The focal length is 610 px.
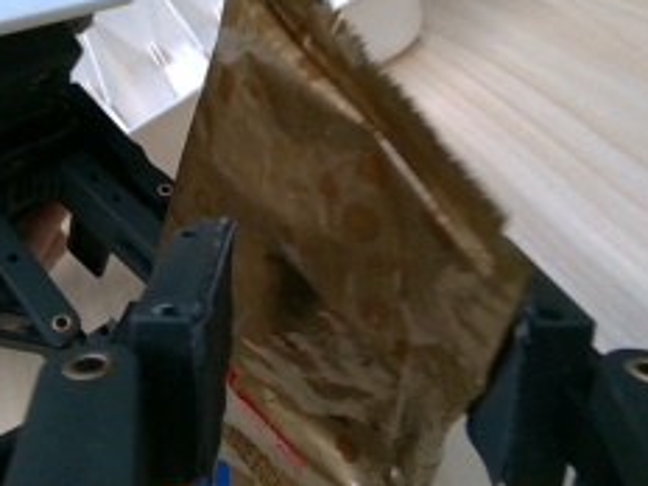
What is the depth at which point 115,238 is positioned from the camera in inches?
7.69

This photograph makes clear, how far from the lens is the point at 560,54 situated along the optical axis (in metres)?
0.29

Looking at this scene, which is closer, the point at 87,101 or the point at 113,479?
the point at 113,479

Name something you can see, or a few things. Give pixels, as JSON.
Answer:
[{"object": "pouch", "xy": [339, 291]}]

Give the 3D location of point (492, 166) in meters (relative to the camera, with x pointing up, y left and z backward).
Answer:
(0.033, -0.071, -0.262)

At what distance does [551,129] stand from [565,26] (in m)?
0.07

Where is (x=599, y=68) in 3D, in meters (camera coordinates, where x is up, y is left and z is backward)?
(0.078, -0.121, -0.276)

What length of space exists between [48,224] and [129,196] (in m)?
0.04

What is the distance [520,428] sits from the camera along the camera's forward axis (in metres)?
0.08

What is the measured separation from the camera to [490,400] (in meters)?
0.08

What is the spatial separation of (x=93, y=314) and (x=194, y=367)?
0.23 metres

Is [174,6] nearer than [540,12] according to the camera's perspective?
No

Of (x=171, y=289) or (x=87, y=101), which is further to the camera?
(x=87, y=101)

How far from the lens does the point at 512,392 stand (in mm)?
78

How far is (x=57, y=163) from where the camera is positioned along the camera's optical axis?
194 millimetres

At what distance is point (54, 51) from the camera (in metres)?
0.17

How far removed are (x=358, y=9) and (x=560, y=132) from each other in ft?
0.35

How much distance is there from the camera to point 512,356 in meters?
0.08
